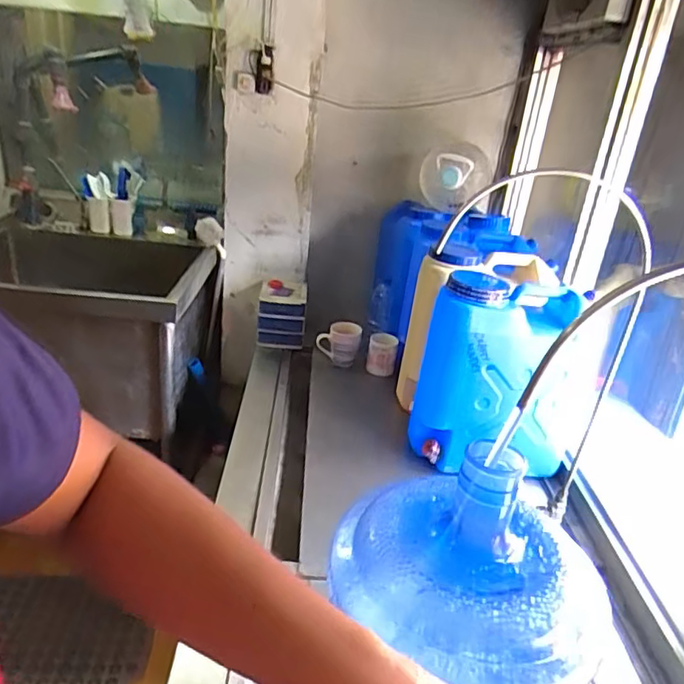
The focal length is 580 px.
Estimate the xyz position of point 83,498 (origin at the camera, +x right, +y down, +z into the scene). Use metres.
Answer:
(-0.164, 0.099, 0.367)

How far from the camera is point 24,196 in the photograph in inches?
67.98

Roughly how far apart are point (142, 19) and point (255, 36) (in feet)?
1.173

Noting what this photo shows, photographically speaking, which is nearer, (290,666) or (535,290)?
(290,666)

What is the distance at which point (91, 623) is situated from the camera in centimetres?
147.0

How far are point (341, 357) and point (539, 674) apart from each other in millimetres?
1138

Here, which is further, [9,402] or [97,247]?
[97,247]

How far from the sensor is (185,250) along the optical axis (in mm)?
1724

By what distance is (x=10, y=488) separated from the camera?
0.282m

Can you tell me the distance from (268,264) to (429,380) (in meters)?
0.741

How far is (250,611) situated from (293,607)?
2.4cm

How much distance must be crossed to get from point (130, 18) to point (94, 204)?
1.705 ft

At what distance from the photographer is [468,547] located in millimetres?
508

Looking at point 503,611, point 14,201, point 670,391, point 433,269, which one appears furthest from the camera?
point 14,201

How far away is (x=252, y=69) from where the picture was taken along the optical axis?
4.913 feet

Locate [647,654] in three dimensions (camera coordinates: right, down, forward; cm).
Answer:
(46.9, 47.9, 88.7)

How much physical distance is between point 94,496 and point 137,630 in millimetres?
1266

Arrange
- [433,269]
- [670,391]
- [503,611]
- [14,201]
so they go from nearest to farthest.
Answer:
[503,611], [433,269], [670,391], [14,201]

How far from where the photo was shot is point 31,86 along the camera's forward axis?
1698 mm

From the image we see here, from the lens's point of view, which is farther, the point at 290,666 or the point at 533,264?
the point at 533,264

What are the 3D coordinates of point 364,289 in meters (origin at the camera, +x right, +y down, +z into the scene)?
(0.063, -0.148, 1.617)

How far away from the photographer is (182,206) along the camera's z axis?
73.92 inches

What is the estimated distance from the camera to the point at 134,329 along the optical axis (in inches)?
51.92
